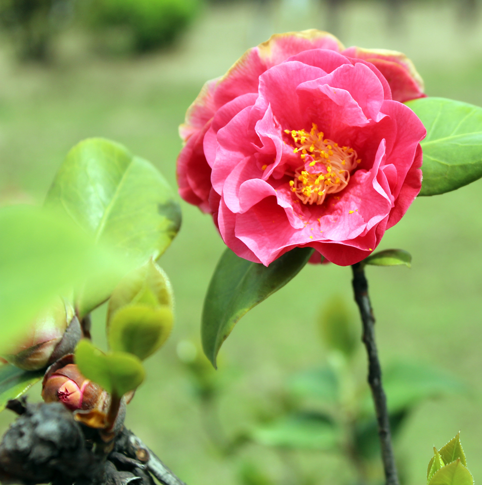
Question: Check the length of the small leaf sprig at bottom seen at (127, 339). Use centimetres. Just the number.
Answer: 5.1

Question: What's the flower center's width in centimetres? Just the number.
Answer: 2.7

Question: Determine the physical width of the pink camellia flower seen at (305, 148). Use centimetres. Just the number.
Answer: 9.3

